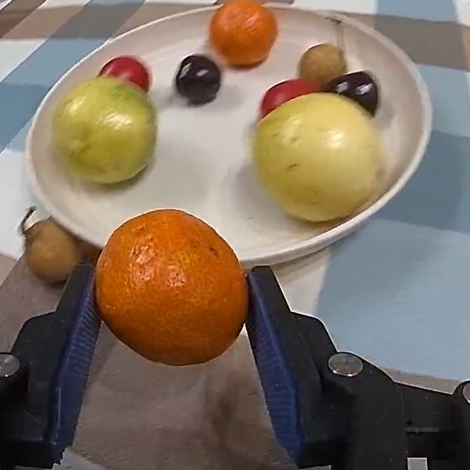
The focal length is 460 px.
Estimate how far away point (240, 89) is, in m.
0.257
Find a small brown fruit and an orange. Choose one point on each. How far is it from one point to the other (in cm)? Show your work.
Small brown fruit: pixel (52, 250), depth: about 17.5 cm
Orange: pixel (172, 293), depth: about 10.0 cm
Offset in the image plane: about 4.7 cm
Depth offset = 17.5 - 10.0 = 7.5 cm
Straight-line distance = sqrt(offset in the image plane^2 + depth offset^2) = sqrt(4.7^2 + 7.5^2) = 8.9 cm
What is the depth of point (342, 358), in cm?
7.9
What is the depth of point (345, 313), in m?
0.153
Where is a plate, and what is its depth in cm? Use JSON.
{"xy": [201, 173], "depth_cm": 21.5}
